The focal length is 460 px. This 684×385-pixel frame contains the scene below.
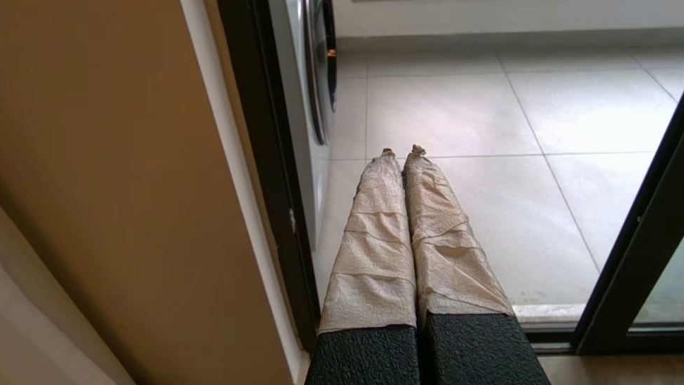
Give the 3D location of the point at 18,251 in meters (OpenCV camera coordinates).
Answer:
(-0.514, 0.093, 0.741)

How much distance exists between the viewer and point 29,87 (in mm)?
586

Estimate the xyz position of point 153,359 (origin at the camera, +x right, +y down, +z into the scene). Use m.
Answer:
(-0.424, 0.377, 1.045)

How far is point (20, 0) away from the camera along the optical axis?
0.507 metres

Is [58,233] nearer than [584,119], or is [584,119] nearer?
[58,233]

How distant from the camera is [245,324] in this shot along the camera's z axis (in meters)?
0.891

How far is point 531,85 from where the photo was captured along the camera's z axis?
81.53 inches

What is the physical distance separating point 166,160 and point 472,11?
214.6cm

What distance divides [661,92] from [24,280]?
230.3 centimetres

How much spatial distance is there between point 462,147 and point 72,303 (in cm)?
140.3

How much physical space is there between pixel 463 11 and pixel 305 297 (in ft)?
6.399

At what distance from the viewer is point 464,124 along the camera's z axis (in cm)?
190.7

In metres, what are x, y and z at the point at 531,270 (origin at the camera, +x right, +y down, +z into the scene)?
(0.554, 0.227, 1.307)

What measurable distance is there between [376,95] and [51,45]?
1723 millimetres

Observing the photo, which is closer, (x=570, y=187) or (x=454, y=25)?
(x=570, y=187)

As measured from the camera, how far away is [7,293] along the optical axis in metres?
0.740

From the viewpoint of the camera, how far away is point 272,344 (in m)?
0.927

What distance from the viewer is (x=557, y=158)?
1669 mm

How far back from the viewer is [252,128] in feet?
2.265

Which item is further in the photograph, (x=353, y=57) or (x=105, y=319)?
(x=353, y=57)

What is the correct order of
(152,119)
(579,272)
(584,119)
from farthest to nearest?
(584,119) → (579,272) → (152,119)

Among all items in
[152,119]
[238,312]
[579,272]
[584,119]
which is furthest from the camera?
[584,119]

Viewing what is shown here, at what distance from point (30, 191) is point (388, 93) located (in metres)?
1.666
